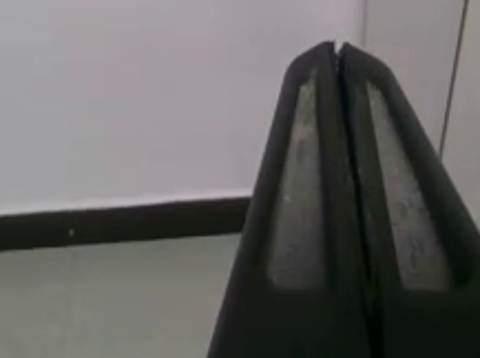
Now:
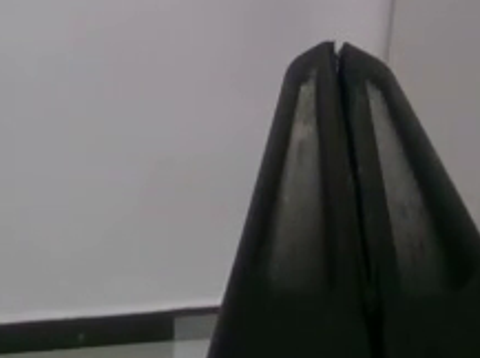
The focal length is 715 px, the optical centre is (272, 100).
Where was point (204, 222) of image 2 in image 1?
[194, 102]
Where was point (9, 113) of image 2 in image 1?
out of view
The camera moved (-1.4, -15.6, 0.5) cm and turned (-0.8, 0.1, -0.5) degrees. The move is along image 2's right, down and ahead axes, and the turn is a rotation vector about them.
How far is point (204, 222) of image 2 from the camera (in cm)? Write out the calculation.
Same point in image 1: (194, 102)
Lens distortion: small
Corrected for the turn = (194, 102) rotated by (0.8, -0.1, 0.5) degrees = (193, 91)
Shift in y = 91 - 222 = -131 px
Pixels from centre = 91 - 100 = -9 px
Depth = (focal length * move down - pixels from centre * move ahead) / shift = (715 * (-15.6) - (-9) * 0.5) / (-131) = (-11154 - (-4.5)) / (-131) = -11149.5 / (-131) = 85.1 cm
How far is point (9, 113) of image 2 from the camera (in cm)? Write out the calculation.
Same point in image 1: out of view, so can't triangulate
Depth by eye: about 72.1 cm
